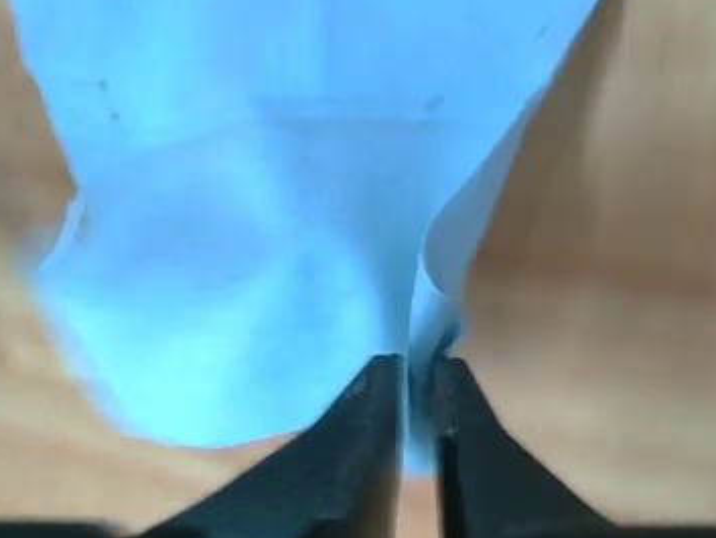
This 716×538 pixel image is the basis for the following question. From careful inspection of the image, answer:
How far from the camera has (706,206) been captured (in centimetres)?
15.8

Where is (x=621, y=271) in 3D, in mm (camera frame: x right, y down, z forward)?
(53, 0, 169)

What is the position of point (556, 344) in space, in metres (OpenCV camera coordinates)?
(0.042, 0.016, 0.181)

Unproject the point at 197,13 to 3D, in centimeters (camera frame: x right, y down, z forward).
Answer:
(-3.3, -5.3, 18.6)

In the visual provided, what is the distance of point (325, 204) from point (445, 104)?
0.112 ft

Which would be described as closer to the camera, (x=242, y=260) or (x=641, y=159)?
(x=641, y=159)

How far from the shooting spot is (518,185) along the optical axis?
173 millimetres

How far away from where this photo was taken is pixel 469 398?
12.0cm

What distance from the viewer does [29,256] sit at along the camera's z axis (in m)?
0.236

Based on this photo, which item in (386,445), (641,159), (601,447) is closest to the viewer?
(386,445)

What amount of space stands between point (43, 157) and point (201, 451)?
85mm

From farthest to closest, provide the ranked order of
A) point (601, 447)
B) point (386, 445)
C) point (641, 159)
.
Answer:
point (601, 447)
point (641, 159)
point (386, 445)

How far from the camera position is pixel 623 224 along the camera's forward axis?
166 mm

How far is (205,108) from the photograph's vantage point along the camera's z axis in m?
0.194

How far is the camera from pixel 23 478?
270 millimetres

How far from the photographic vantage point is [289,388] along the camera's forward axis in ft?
0.690

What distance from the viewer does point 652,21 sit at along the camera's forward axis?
0.151 m

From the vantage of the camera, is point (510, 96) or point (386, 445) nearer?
point (386, 445)

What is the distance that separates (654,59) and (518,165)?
0.033 m

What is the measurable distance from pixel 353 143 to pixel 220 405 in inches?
3.06

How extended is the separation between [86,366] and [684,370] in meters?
0.152

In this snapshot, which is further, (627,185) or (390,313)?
(390,313)
